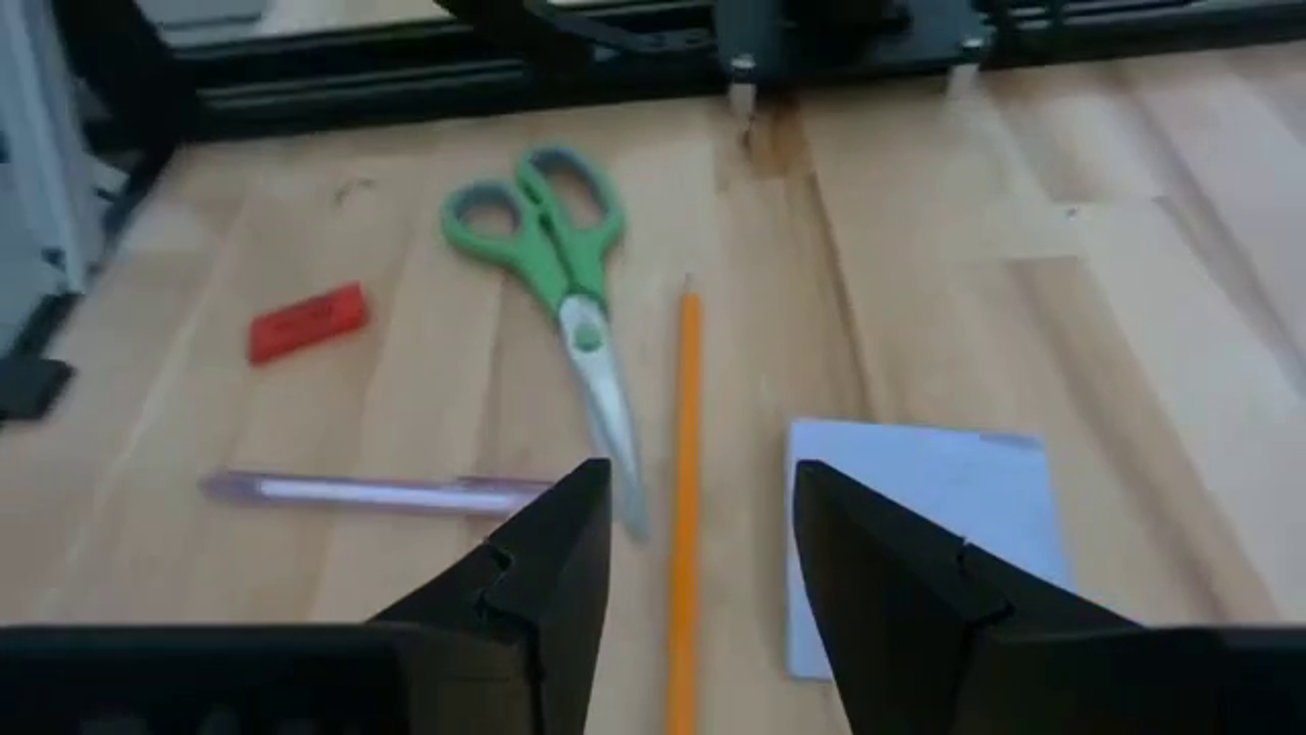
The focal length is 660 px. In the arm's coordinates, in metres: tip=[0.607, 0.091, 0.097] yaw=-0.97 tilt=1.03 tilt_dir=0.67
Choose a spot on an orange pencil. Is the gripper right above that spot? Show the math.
Orange pencil: at (682, 621)
Going straight down, the gripper lands at: (722, 655)
Error right in the picture ≈ -0.011 m
Error up in the picture ≈ 0.009 m
Picture right, in the arm's axes = (cos(yaw), sin(yaw)) = (cos(-0.97), sin(-0.97)) = (0.565, -0.825)
Picture up, in the arm's axes = (-sin(yaw), cos(yaw)) = (0.825, 0.565)
Move = error right × picture right + error up × picture up = -0.011 × (0.565, -0.825) + 0.009 × (0.825, 0.565) = (0.001, 0.014) m
New position = tip + move = (0.607, 0.091) + (0.001, 0.014) = (0.608, 0.105) m
Length of the move = √(0.001² + 0.014²) = 0.014 m
Lined up (within 0.02 m)? 0.014 < 0.02, so yes
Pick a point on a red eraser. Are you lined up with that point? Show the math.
Red eraser: at (329, 315)
Going straight down, the gripper lands at: (722, 655)
Error right in the picture ≈ -0.153 m
Error up in the picture ≈ 0.133 m
Picture right, in the arm's axes = (cos(yaw), sin(yaw)) = (cos(-0.97), sin(-0.97)) = (0.565, -0.825)
Picture up, in the arm's axes = (-sin(yaw), cos(yaw)) = (0.825, 0.565)
Move = error right × picture right + error up × picture up = -0.153 × (0.565, -0.825) + 0.133 × (0.825, 0.565) = (0.023, 0.201) m
New position = tip + move = (0.607, 0.091) + (0.023, 0.201) = (0.630, 0.292) m
Length of the move = √(0.023² + 0.201²) = 0.202 m
Lined up (within 0.02 m)? 0.202 ≥ 0.02, so no
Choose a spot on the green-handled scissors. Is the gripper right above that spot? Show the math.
Green-handled scissors: at (551, 252)
Going straight down, the gripper lands at: (722, 655)
Error right in the picture ≈ -0.061 m
Error up in the picture ≈ 0.160 m
Picture right, in the arm's axes = (cos(yaw), sin(yaw)) = (cos(-0.97), sin(-0.97)) = (0.565, -0.825)
Picture up, in the arm's axes = (-sin(yaw), cos(yaw)) = (0.825, 0.565)
Move = error right × picture right + error up × picture up = -0.061 × (0.565, -0.825) + 0.160 × (0.825, 0.565) = (0.098, 0.141) m
New position = tip + move = (0.607, 0.091) + (0.098, 0.141) = (0.705, 0.232) m
Length of the move = √(0.098² + 0.141²) = 0.172 m
Lined up (within 0.02 m)? 0.172 ≥ 0.02, so no
